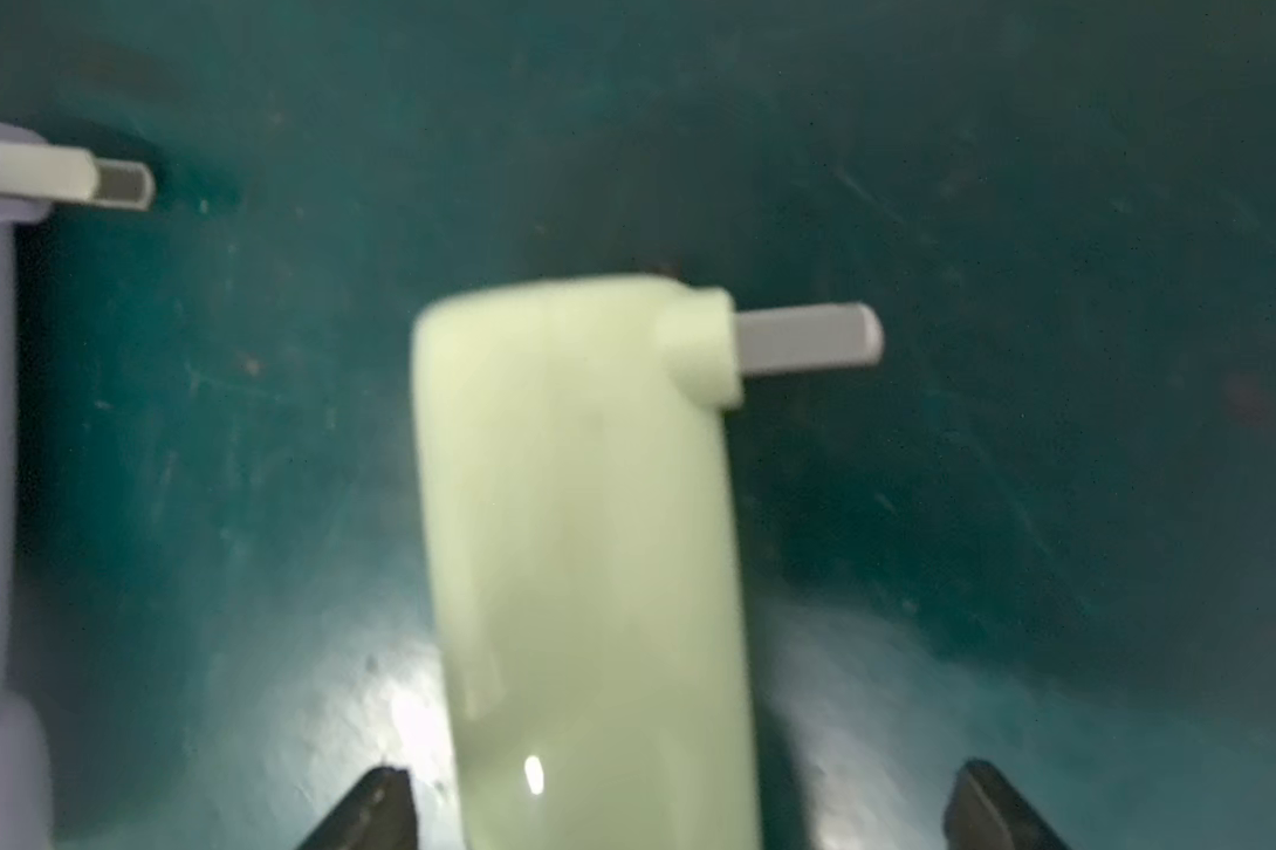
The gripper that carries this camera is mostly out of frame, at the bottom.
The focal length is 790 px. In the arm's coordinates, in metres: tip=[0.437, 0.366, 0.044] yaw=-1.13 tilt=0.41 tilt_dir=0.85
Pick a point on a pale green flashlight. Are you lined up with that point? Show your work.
Pale green flashlight: at (587, 652)
Going straight down, the gripper lands at: (661, 817)
Error right in the picture ≈ -0.005 m
Error up in the picture ≈ 0.025 m
Picture right, in the arm's axes = (cos(yaw), sin(yaw)) = (cos(-1.13), sin(-1.13)) = (0.427, -0.904)
Picture up, in the arm's axes = (-sin(yaw), cos(yaw)) = (0.904, 0.427)
Move = error right * picture right + error up * picture up = -0.005 * (0.427, -0.904) + 0.025 * (0.904, 0.427) = (0.020, 0.015) m
Goal = tip + move = (0.437, 0.366) + (0.020, 0.015) = (0.457, 0.381) m
Distance to move = sqrt(0.020^2 + 0.015^2) = 0.025 m
Lined up (within 0.02 m)? 0.025 >= 0.02, so no
